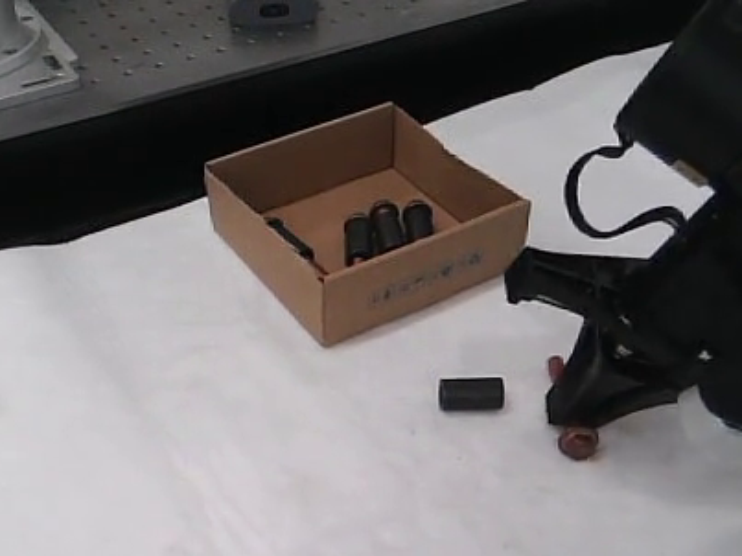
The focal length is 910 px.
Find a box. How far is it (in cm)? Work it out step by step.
Position in the image: (317, 175)
Edges: (248, 263), (477, 171)
Span in pixels = sqrt((477 - 248)^2 + (263 - 171)^2) = 247 px
Actual span ≈ 15.5 cm
Depth = focal length * actual span / span in pixels = 910 * 15.5 / 247 = 57.1 cm
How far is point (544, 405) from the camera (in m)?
0.490
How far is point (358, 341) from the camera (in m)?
0.530
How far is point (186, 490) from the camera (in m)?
0.456
